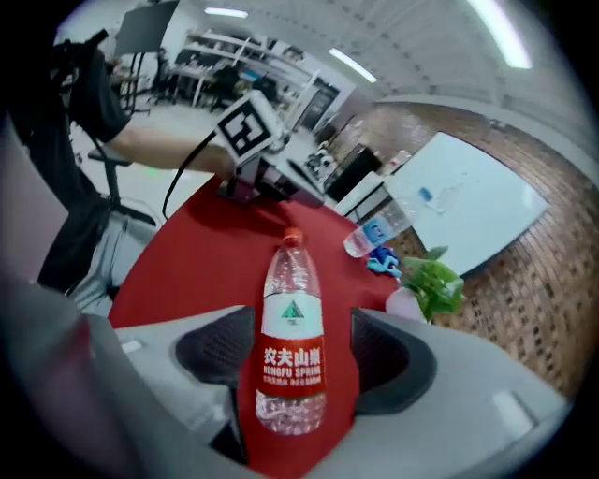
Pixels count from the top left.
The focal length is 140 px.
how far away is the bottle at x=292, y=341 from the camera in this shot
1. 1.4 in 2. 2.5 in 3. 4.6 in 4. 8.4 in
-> 3
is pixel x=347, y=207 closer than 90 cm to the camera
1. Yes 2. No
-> 2
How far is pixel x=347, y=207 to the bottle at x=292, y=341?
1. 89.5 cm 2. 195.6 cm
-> 2
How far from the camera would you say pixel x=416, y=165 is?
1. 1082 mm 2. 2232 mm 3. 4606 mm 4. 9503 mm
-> 1
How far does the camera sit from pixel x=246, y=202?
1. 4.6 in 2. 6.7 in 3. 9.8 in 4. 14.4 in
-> 3
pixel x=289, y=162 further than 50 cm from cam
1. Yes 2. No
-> 2
